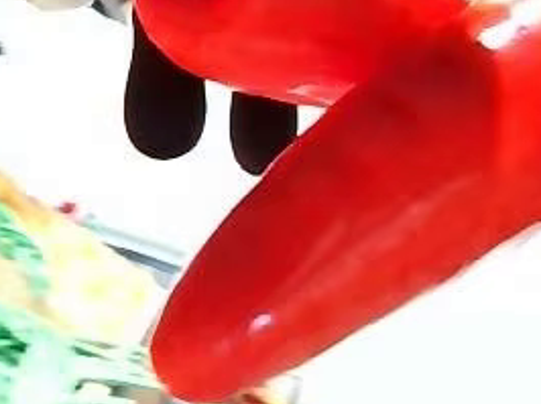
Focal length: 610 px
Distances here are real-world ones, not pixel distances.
distance from point (167, 372) to point (173, 29) is roughly 5.3 centimetres
From where the picture was taken, point (173, 29) is about 9.4 centimetres away.
The depth at point (283, 3) is 8.4 centimetres.
The depth of point (299, 287) is 8.5 centimetres.
From the lens, point (356, 311) is about 8.6 centimetres away.
Relative to the camera, point (387, 35) sits at a depth of 8.5 centimetres.
